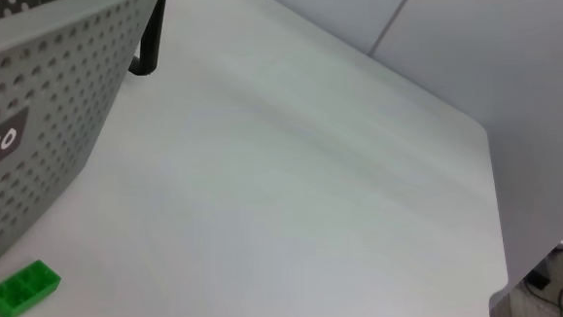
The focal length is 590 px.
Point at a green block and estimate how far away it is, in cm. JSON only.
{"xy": [30, 285], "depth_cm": 29.0}
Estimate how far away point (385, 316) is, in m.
0.414
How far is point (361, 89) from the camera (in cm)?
74.8
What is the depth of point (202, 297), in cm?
34.9
